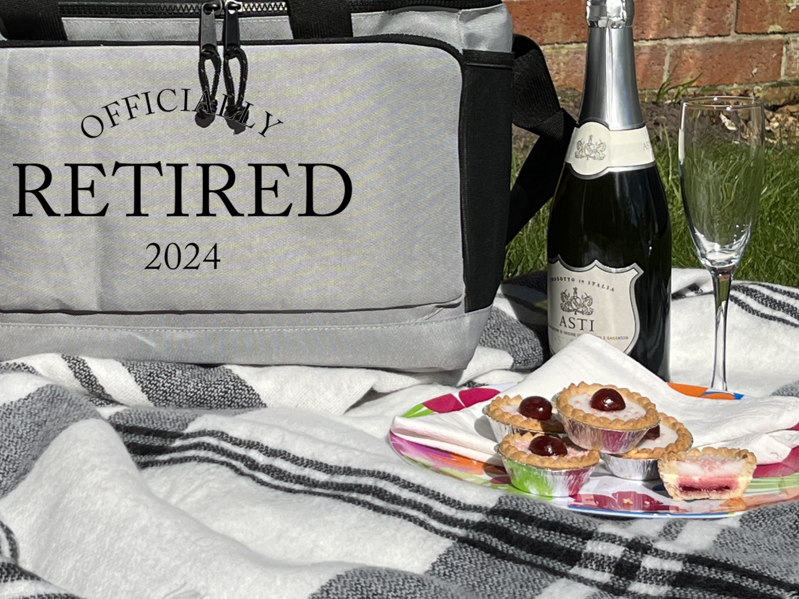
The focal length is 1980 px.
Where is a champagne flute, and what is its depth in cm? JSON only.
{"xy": [721, 191], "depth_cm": 148.2}
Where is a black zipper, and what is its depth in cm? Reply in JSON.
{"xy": [183, 4], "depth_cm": 154.8}
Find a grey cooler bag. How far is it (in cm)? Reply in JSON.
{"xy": [187, 154], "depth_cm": 153.3}
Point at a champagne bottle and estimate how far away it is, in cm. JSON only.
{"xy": [610, 199], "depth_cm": 155.1}
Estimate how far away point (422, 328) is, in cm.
156.1
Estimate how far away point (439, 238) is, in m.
1.56
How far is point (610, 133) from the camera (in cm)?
155.6
